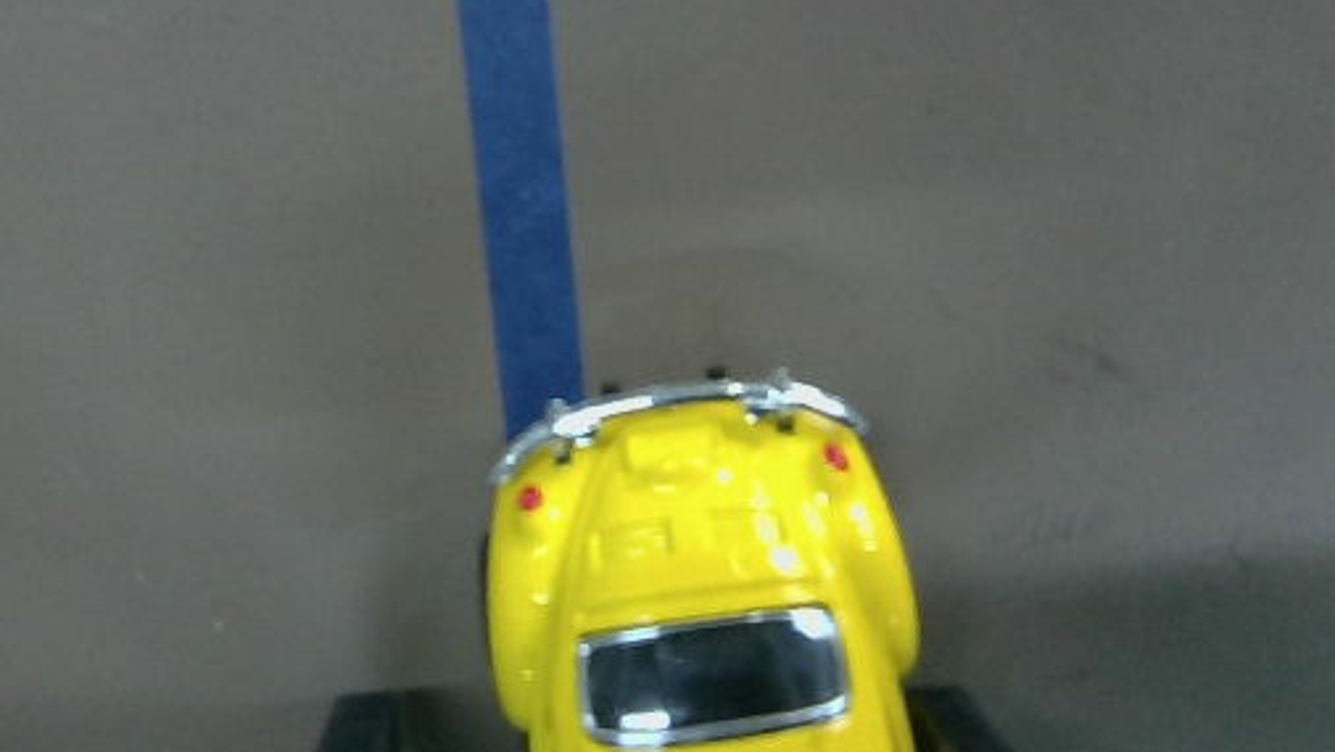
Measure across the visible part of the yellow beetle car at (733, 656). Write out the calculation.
Real size ≈ 4.4 cm
Endpoints: (492, 659), (914, 655)
Size in pixels = sqrt((914 - 492)^2 + (659 - 655)^2) = 422 px
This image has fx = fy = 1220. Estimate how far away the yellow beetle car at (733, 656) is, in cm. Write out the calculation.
Distance = focal length * real size / size in pixels = 1220 * 4.4 / 422 = 12.7 cm
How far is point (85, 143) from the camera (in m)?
0.140
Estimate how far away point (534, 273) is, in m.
0.142
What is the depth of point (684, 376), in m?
0.145
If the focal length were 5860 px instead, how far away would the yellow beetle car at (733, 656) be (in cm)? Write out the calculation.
Distance = focal length * real size / size in pixels = 5860 * 4.4 / 422 = 61.1 cm
